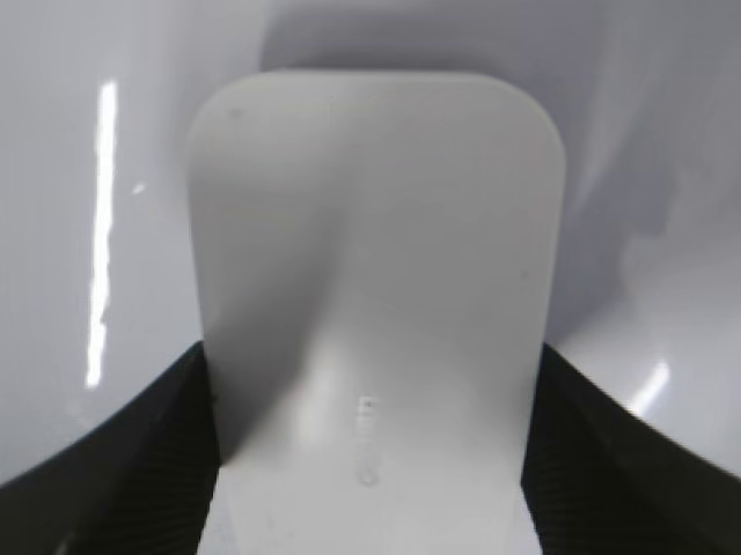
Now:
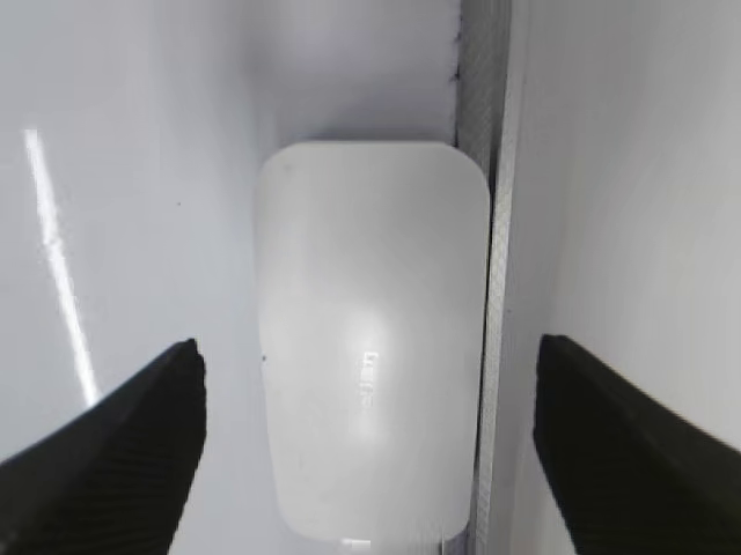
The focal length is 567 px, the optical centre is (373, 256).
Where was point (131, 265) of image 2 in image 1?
out of view
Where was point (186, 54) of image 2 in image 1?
out of view
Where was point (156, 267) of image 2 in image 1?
out of view
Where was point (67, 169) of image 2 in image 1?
out of view
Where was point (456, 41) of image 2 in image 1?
out of view
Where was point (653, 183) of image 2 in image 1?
out of view
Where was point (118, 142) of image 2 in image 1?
out of view
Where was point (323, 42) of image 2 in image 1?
out of view
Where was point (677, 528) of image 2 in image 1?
on the gripper
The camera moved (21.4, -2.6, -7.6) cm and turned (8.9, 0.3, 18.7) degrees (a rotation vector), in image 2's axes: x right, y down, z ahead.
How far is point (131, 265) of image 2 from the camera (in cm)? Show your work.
Same point in image 1: out of view, so can't triangulate
Estimated depth ≈ 18.6 cm
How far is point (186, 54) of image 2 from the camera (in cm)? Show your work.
Same point in image 1: out of view, so can't triangulate
Estimated depth ≈ 16.0 cm
